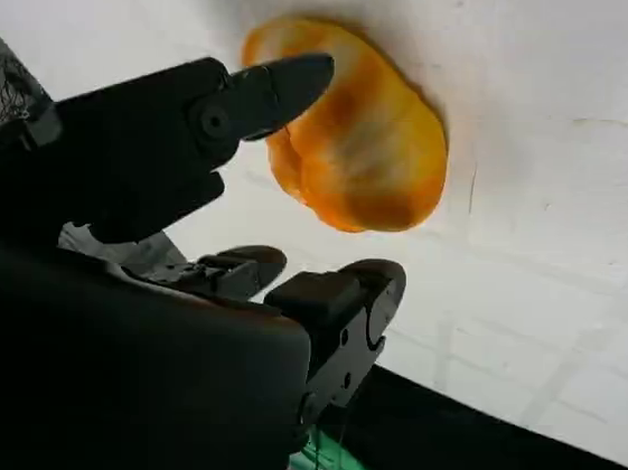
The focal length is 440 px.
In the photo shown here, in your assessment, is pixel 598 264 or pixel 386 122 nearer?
pixel 386 122

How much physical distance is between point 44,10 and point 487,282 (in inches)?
14.38

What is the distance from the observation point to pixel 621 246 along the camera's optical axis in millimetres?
196

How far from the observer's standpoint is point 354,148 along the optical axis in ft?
0.563

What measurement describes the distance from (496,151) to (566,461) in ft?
2.241

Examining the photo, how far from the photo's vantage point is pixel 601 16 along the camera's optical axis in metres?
0.132

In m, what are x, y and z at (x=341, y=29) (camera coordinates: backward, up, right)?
(-0.167, 0.079, 0.011)

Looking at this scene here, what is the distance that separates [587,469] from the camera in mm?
651

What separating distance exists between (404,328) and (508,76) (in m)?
0.276

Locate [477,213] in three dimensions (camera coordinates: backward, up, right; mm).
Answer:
(-228, 11, 85)

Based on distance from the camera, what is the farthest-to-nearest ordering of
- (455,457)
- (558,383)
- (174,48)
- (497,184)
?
(455,457) > (558,383) > (174,48) > (497,184)

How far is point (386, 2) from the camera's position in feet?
0.542

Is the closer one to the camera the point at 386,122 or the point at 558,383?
the point at 386,122

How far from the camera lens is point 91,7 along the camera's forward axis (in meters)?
0.279

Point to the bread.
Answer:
(364, 148)

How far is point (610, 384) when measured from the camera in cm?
28.9

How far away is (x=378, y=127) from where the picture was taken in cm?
16.9

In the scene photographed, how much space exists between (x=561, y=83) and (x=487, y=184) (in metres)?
0.063
